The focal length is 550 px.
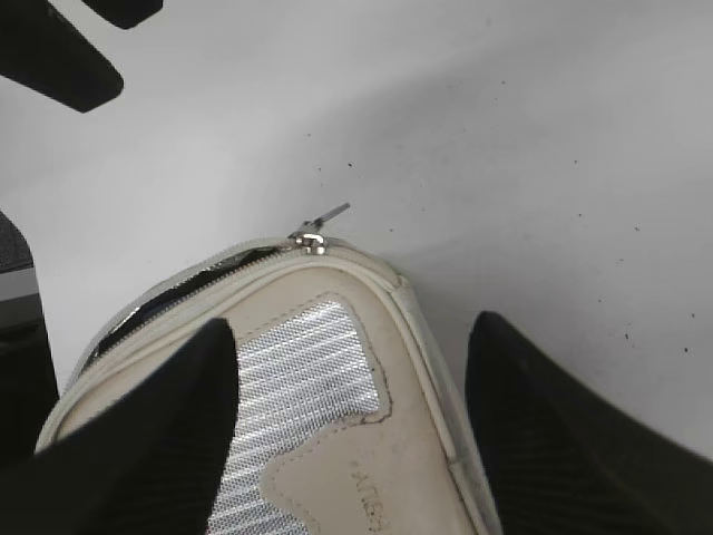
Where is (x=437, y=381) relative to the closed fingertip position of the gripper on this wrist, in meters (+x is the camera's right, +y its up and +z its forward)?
(0.026, -0.017, 0.051)

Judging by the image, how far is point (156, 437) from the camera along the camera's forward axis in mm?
77

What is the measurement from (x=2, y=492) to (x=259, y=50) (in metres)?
0.30

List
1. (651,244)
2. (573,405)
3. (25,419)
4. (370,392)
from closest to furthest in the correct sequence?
1. (573,405)
2. (370,392)
3. (651,244)
4. (25,419)

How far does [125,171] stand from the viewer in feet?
1.08

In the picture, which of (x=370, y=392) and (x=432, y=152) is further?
(x=432, y=152)

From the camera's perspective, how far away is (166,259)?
0.32 m

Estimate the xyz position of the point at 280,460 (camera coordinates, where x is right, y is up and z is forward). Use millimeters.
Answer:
(-26, -70, 180)

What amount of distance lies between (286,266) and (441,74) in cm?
17.3

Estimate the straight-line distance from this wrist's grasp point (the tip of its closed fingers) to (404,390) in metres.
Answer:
0.06

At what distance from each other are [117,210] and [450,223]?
0.20 m

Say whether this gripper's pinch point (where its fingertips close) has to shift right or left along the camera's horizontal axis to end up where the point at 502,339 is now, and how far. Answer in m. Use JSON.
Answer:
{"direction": "right", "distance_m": 0.028}

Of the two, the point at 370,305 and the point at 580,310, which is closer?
the point at 370,305

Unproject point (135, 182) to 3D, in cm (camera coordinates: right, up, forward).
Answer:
(-13.4, 3.9, 32.9)

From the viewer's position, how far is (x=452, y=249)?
0.30 meters

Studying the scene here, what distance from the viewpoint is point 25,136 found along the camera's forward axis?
1.124ft

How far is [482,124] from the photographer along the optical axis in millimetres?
300

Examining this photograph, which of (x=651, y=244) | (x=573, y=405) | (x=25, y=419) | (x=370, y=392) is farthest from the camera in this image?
(x=25, y=419)

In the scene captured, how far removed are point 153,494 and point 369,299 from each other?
0.11 m

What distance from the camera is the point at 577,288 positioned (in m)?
0.29

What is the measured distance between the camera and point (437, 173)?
0.30 metres

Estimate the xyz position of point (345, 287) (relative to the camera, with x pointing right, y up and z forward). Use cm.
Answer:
(-0.4, -1.3, 17.9)

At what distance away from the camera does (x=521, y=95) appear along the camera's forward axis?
298 millimetres

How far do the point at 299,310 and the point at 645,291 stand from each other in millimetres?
194

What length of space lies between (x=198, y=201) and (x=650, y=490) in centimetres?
29.4

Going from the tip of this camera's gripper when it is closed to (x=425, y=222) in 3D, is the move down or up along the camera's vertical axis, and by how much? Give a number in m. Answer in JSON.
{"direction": "up", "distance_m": 0.039}

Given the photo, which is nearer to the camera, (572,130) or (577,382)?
(577,382)
